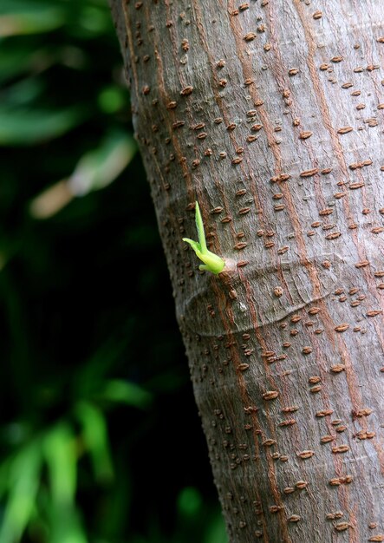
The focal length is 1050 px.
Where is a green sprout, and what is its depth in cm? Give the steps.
Pixel: (203, 249)
Endpoints: (196, 202), (216, 274)
Size in the image = sqrt((216 - 196)^2 + (274 - 202)^2) = 75 px
Physical size: about 3.0 cm
Depth = focal length * physical size / size in the image = 1050 * 3.0 / 75 = 42.0 cm
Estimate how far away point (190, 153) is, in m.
0.439
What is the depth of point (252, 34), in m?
0.430
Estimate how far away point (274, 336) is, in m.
0.419
